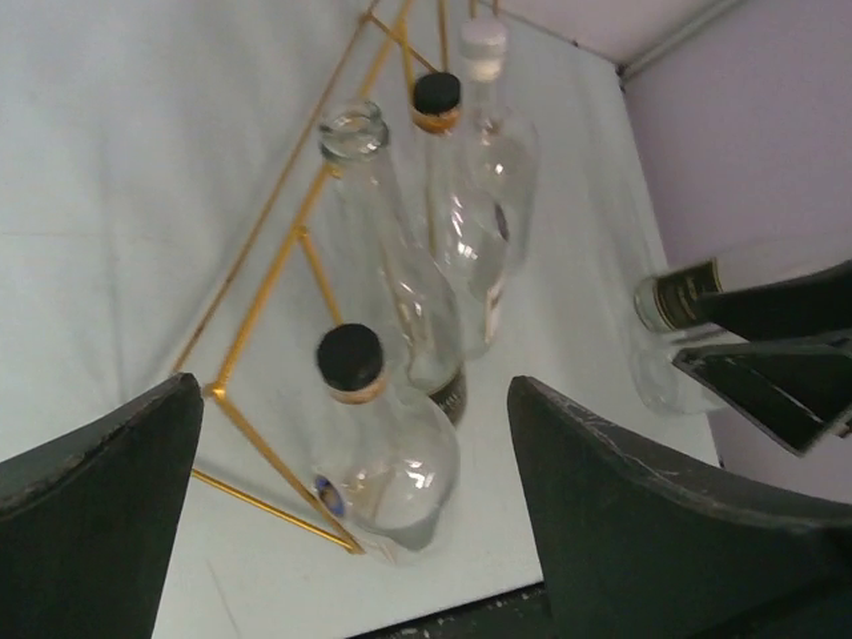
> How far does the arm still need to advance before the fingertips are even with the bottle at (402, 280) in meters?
0.14 m
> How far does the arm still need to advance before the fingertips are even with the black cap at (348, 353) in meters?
0.06 m
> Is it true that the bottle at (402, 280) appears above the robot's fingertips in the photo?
yes
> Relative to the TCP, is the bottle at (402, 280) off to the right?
yes
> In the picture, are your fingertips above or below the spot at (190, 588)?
above
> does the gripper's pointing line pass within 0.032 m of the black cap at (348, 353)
no
